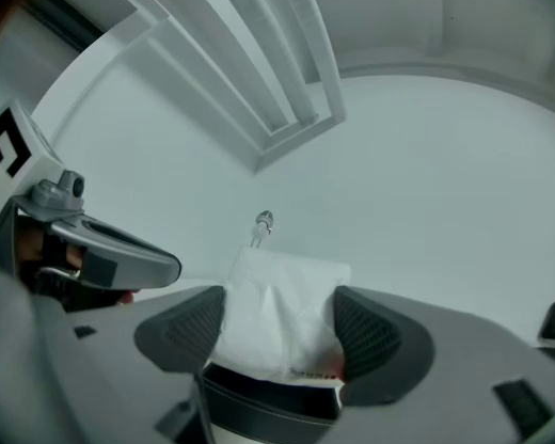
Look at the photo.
Compared to the tissue pack @ (275, 310), how much farther from the lens is pixel (222, 201)? Roughly is fine.
=> Approx. 78 cm
Out of pixel (322, 74) and pixel (271, 148), which is closer in?
=> Pixel (322, 74)
What is the depth value of pixel (316, 141)? Roughly is fine.
=> Approx. 87 cm
Estimate the distance between the camera and pixel (163, 106). Roughly is fine.
=> Approx. 48 cm
Are the camera and pixel (307, 167) separated by more than 190 cm? (Y/N)
=> N
Does pixel (396, 207) sit beyond the 25 cm mark from the camera? (Y/N)
=> Y
